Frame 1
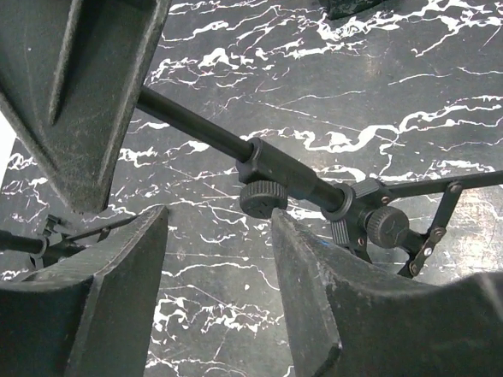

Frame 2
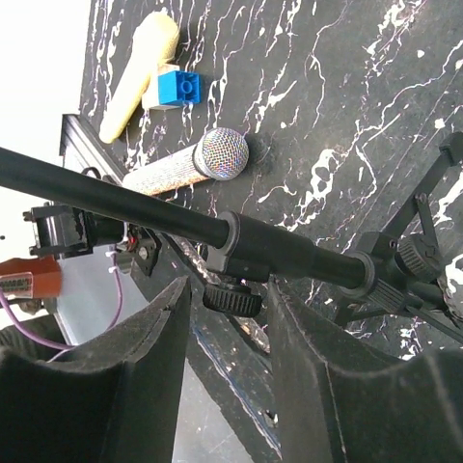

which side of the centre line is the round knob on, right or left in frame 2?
right
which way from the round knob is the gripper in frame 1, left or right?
left
